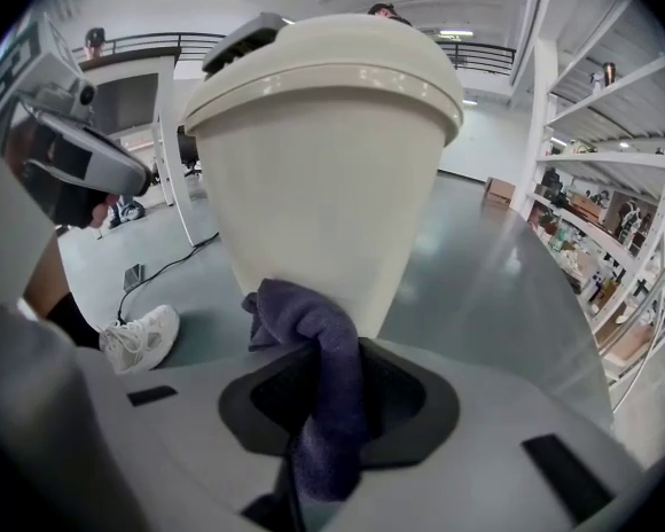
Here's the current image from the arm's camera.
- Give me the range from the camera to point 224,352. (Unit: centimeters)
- Roughly 30.5 centimeters
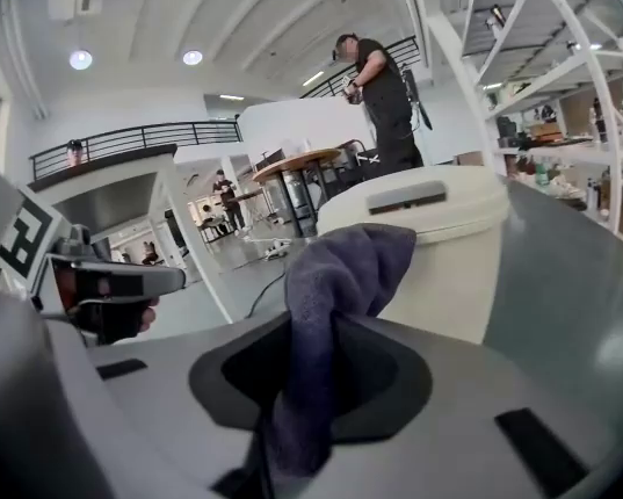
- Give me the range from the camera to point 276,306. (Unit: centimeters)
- Roughly 77.2 centimeters
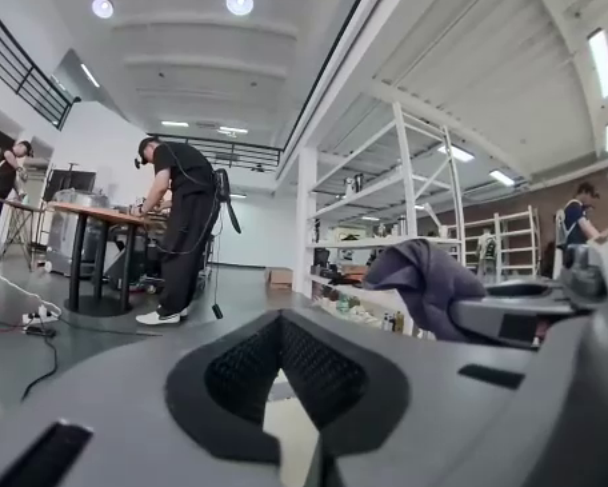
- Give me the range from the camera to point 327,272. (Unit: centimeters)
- Roughly 246.3 centimeters
